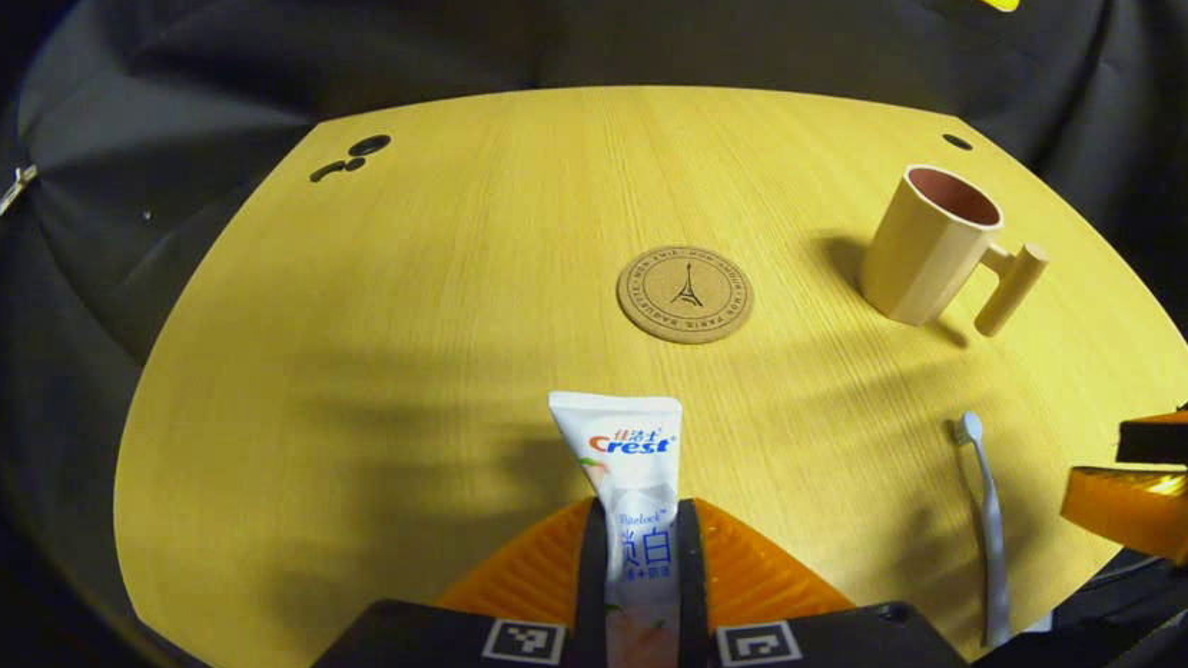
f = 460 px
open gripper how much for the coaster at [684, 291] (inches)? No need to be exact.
About 4 inches.
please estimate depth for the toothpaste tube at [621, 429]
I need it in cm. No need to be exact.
About 13 centimeters.
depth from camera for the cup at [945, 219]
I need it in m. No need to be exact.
About 0.23 meters.
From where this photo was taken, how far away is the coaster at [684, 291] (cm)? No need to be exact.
About 31 centimeters.
